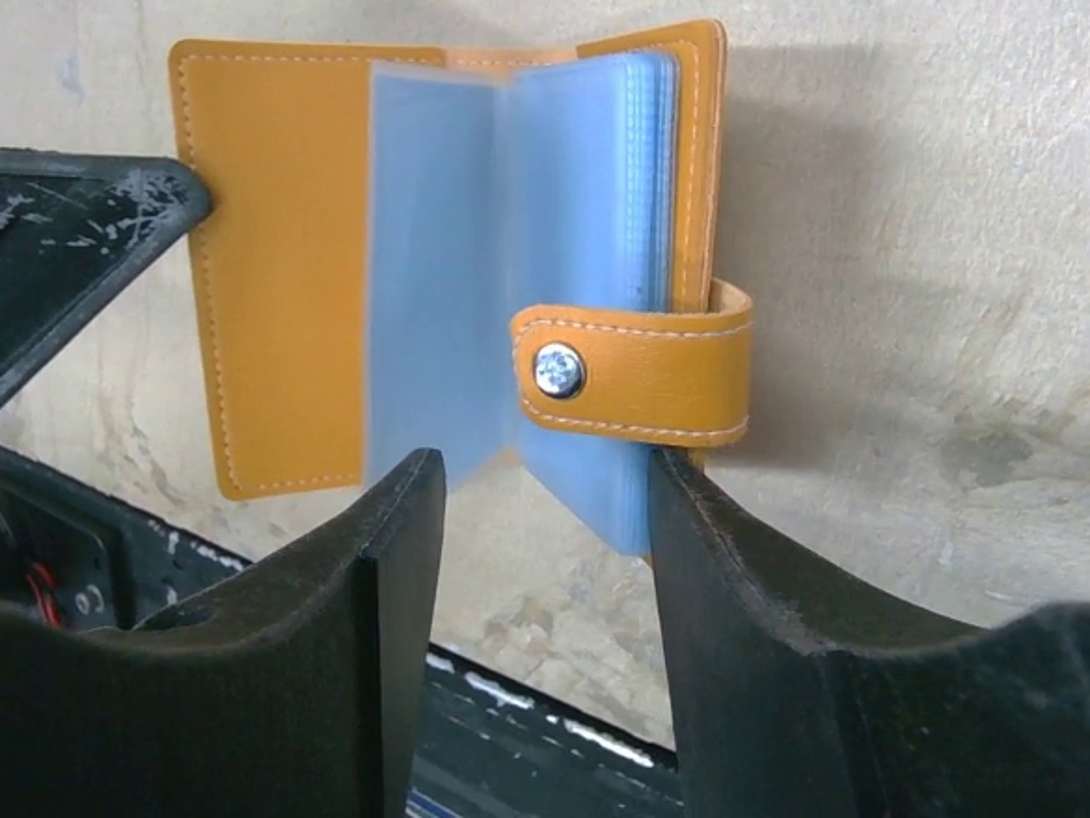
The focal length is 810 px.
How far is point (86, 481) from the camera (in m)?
0.375
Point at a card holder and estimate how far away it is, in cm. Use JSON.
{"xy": [272, 101], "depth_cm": 17.0}
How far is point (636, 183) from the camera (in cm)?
12.9
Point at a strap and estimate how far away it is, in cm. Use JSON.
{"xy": [667, 362], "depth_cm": 12.5}
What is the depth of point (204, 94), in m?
0.167
